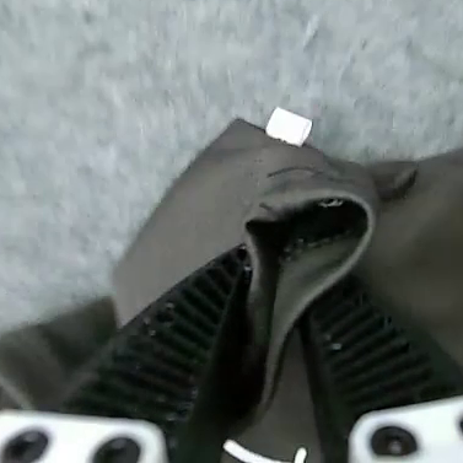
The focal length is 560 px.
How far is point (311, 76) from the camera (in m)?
0.21
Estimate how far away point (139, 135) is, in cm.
19.8
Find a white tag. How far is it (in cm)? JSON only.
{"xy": [286, 125], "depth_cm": 18.8}
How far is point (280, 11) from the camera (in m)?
0.21
